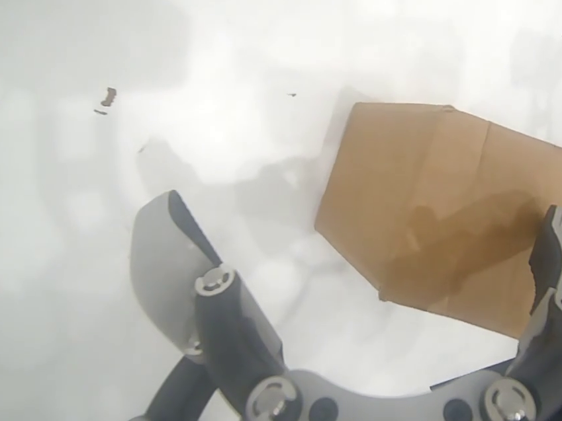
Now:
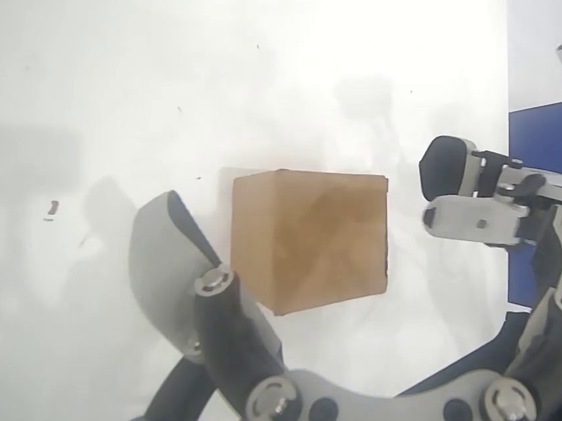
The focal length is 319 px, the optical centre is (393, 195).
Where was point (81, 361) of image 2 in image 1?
[128, 294]
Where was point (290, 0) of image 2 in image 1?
out of view
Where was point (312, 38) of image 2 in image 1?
out of view
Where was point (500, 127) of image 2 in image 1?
out of view
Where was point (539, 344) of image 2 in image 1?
on the gripper
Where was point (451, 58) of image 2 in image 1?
out of view
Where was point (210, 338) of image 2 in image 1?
on the gripper
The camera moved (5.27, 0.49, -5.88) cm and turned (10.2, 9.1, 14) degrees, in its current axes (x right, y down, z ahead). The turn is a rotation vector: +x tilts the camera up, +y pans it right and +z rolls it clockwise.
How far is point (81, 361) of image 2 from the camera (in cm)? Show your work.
Same point in image 1: (128, 294)
Lens distortion: too large to triangulate
Depth ~ 16.9 cm
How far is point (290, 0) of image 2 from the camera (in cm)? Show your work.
Same point in image 1: out of view, so can't triangulate
Depth ~ 26.0 cm
